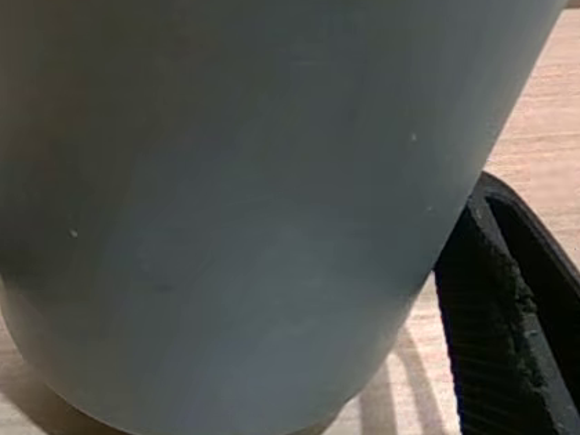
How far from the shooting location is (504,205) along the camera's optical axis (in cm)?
12.4

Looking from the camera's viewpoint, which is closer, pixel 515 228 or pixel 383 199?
pixel 383 199

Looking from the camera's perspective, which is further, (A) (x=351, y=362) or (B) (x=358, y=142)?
(A) (x=351, y=362)

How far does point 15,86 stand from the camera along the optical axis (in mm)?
83

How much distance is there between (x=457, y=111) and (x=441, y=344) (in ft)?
0.26

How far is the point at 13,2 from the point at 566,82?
6.99 inches

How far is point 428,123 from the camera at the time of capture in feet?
0.29

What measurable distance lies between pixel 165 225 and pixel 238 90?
19mm

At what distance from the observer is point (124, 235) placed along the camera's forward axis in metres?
0.09

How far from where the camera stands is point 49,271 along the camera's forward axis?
0.10 m

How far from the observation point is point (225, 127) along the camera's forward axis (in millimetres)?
80

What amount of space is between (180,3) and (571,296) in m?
0.06

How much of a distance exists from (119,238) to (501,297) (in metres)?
0.05

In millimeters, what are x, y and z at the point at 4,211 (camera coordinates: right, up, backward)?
(-33, 1, -100)

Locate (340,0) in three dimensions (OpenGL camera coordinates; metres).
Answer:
(0.003, 0.017, -0.072)

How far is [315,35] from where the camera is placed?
0.242 feet

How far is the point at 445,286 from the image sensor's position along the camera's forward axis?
13.0 cm

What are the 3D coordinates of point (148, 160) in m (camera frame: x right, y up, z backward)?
(-0.014, 0.005, -0.084)

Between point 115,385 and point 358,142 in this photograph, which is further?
point 115,385

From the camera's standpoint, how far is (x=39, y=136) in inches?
3.41
